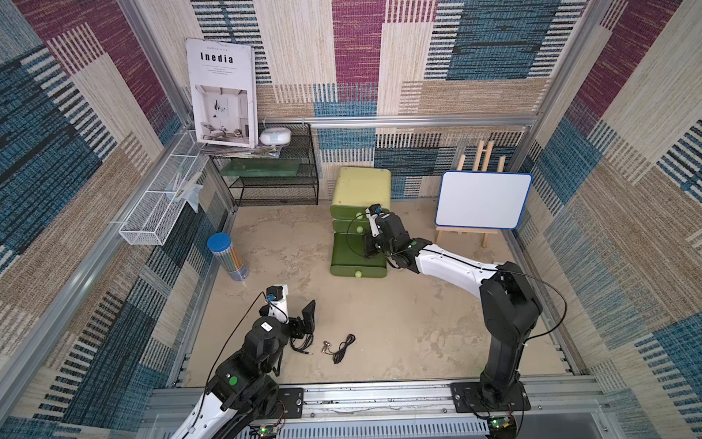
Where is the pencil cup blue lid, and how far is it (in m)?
(220, 244), 0.854 m
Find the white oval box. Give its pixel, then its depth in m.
(274, 136), 0.876 m
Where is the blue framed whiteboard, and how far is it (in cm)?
(466, 195), 99.3 cm
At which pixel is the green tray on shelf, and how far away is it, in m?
(236, 167), 1.000 m
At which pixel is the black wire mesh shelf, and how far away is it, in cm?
(275, 141), 88.0 cm
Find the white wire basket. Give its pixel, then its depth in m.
(150, 223), 0.711 m
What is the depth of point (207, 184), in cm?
108.4
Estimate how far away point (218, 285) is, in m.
0.994
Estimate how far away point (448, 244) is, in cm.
108.3
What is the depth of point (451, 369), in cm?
80.9
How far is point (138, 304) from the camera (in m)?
0.732
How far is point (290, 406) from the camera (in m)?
0.742
